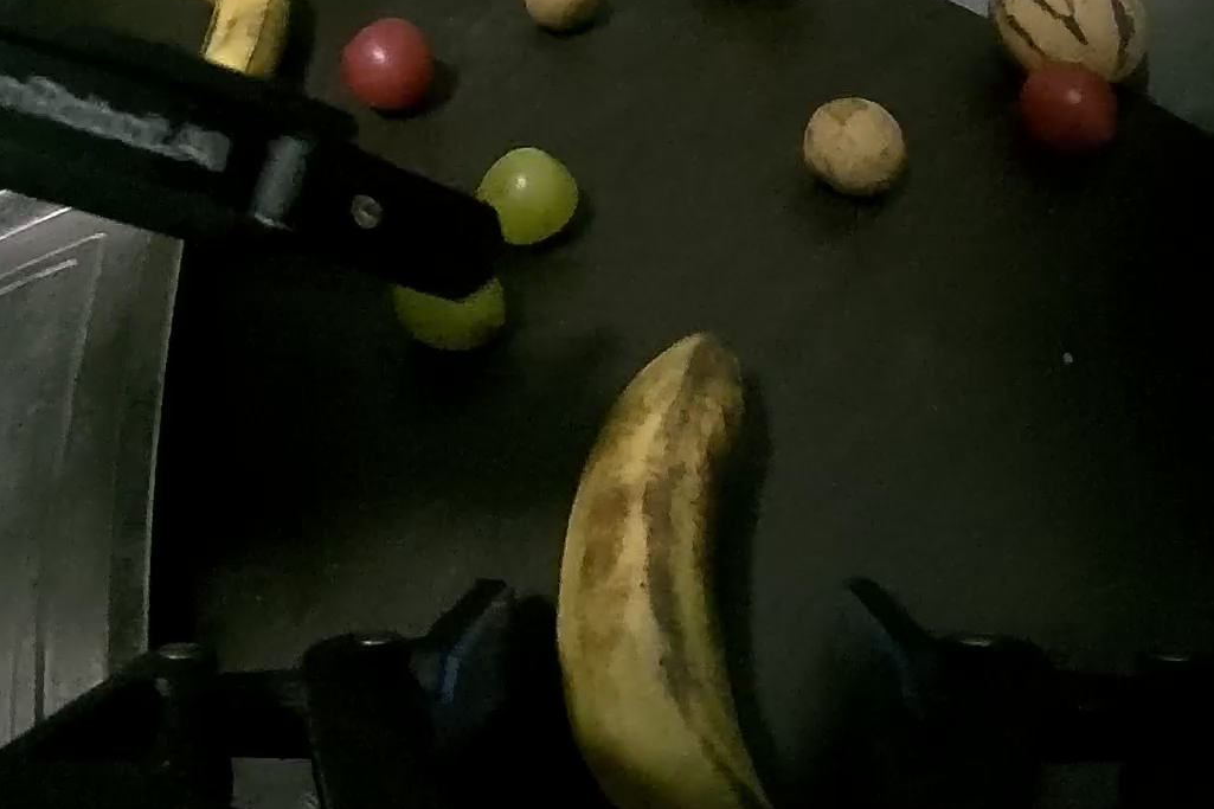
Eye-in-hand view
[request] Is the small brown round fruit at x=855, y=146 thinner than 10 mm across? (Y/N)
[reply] N
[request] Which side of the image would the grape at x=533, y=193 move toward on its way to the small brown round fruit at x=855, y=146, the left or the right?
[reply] right
